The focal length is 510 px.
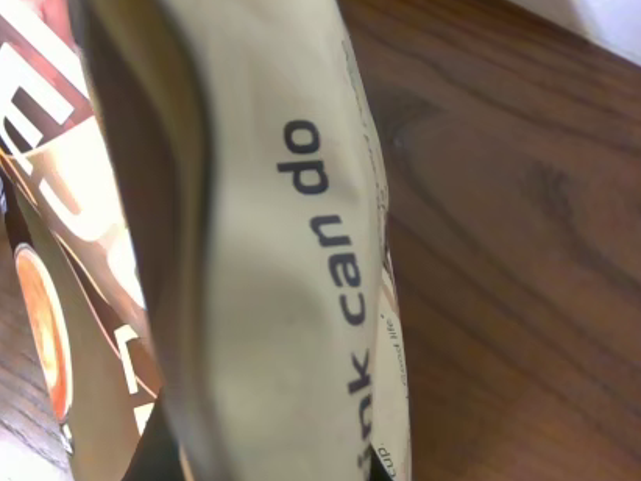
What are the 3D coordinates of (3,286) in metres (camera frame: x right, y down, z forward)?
(-0.139, 0.020, 0.207)

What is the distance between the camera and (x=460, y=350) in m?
0.214

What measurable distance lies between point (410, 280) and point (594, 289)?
76 mm

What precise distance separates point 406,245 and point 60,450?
0.549 ft

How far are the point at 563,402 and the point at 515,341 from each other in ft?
0.096

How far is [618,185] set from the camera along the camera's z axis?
0.232 m

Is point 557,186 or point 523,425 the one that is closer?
point 523,425

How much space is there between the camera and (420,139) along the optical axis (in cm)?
23.1

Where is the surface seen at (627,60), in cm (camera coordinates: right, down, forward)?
(13.8, -8.2, 24.4)

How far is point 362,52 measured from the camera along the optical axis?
0.780 ft

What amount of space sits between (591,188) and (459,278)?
2.79 inches

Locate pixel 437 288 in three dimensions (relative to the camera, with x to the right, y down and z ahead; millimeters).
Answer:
(48, 20, 219)

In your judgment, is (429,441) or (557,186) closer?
(429,441)

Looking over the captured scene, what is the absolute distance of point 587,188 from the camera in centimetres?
23.1

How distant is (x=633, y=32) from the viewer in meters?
0.233

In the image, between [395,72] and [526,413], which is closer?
[526,413]

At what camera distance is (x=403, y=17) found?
24.2cm

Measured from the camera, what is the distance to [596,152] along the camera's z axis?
23.4 cm

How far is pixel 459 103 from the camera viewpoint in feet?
0.772

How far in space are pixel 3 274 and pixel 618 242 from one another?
0.869 feet

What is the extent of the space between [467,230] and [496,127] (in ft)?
0.162
